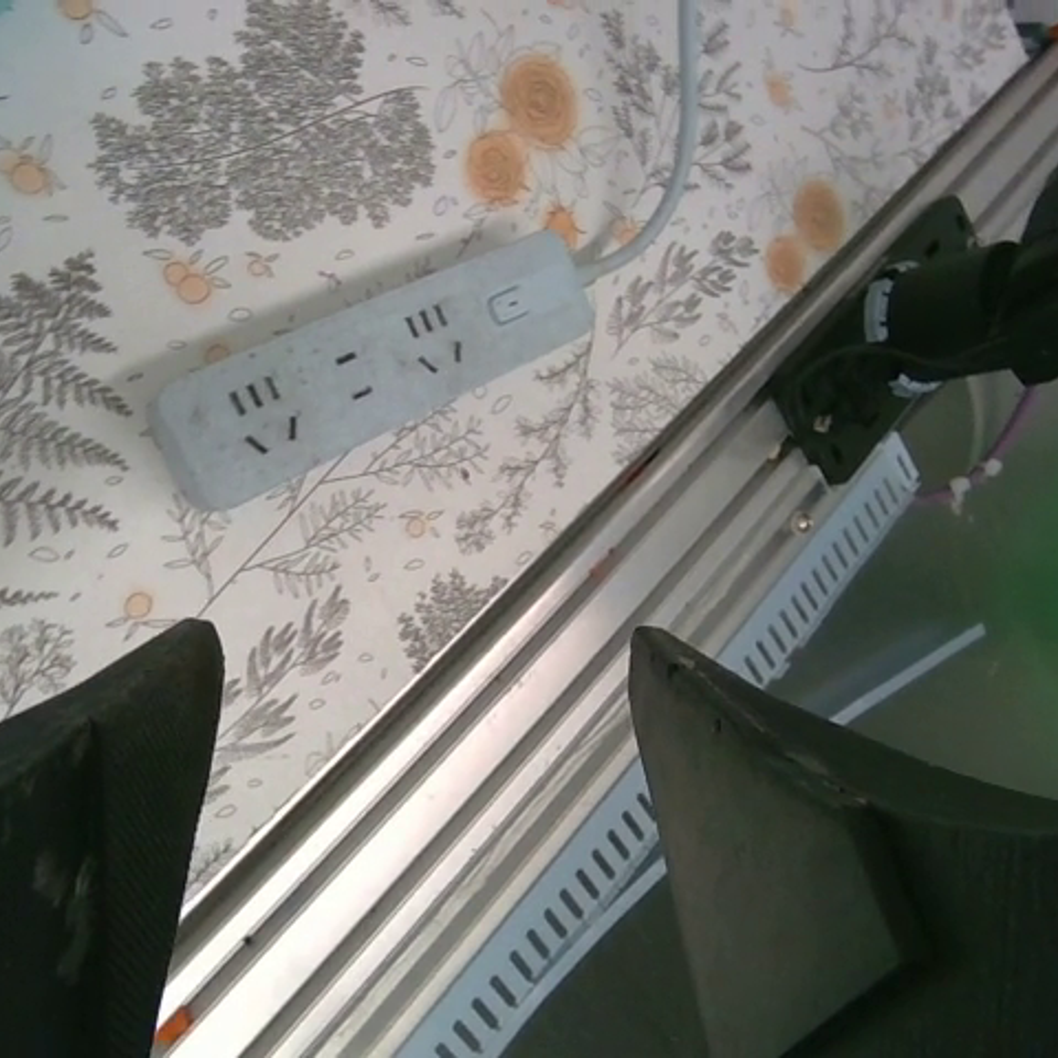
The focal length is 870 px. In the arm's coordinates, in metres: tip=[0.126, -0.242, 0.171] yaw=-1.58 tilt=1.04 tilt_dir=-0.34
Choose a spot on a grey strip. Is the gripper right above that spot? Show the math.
Grey strip: pixel (371, 369)
Where the gripper would land: (192, 619)
Offset right in the picture ≈ 0.051 m
Offset up in the picture ≈ 0.085 m
Picture right, in the arm's axes = (cos(yaw), sin(yaw)) = (cos(-1.58), sin(-1.58)) = (-0.009, -1.000)
Picture up, in the arm's axes = (-sin(yaw), cos(yaw)) = (1.000, -0.009)
Move = offset right × picture right + offset up × picture up = 0.051 × (-0.009, -1.000) + 0.085 × (1.000, -0.009) = (0.085, -0.052) m
Goal = tip + move = (0.126, -0.242) + (0.085, -0.052) = (0.211, -0.294) m
Distance to move = √(0.085² + (-0.052)²) = 0.100 m
Lined up (within 0.02 m)? 0.100 ≥ 0.02, so no
